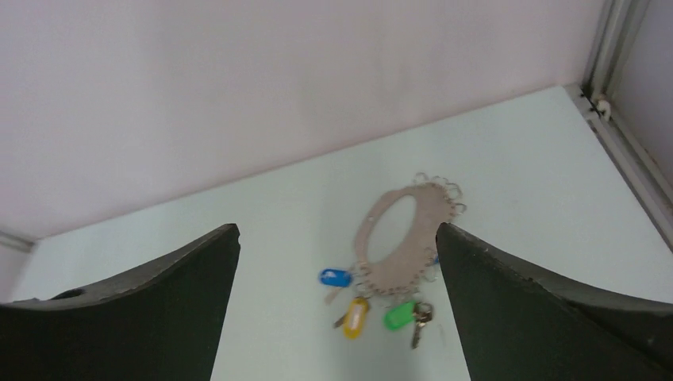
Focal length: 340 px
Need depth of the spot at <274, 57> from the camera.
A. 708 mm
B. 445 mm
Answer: B. 445 mm
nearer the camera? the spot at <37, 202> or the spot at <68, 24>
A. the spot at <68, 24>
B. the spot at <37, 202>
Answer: A. the spot at <68, 24>
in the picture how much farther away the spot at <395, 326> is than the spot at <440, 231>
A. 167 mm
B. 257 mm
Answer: B. 257 mm
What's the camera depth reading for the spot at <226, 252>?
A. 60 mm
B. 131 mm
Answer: B. 131 mm
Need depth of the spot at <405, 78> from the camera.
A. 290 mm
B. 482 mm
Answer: B. 482 mm
